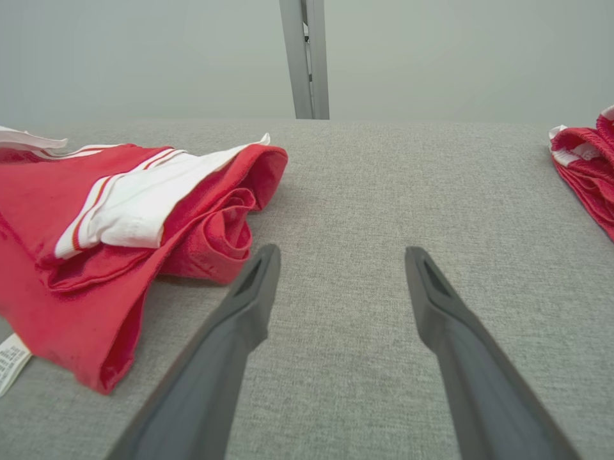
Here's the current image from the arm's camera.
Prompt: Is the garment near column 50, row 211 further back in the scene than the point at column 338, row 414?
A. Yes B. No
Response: A

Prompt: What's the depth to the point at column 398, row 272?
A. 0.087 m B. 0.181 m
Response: B

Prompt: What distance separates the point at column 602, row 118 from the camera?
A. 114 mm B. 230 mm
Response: B

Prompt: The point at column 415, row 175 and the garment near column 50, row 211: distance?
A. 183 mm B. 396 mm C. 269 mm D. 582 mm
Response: C

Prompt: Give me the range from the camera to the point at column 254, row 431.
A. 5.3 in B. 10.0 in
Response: A

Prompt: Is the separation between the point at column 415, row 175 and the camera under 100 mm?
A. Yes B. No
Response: B

